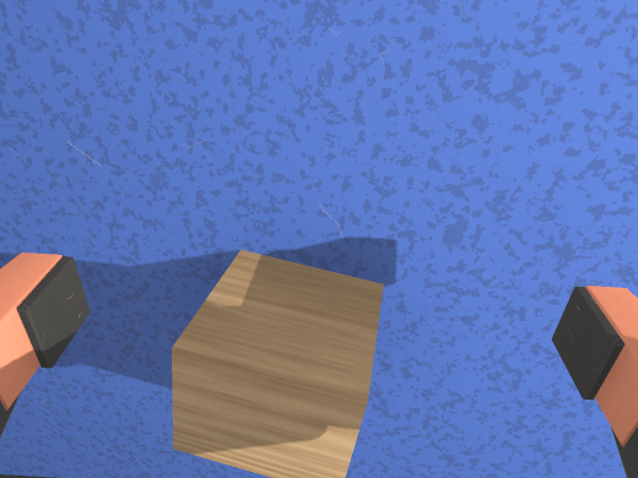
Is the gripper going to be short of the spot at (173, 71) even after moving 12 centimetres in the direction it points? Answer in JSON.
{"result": false}

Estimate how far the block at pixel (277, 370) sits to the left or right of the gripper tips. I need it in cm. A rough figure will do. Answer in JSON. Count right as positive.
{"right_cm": -1}

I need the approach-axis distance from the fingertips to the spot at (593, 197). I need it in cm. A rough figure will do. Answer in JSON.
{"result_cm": 4}

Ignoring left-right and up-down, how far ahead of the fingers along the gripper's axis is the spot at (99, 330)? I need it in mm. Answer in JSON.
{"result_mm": 58}

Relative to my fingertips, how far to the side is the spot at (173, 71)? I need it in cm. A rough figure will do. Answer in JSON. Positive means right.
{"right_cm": -5}

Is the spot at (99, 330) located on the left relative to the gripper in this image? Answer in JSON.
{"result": true}

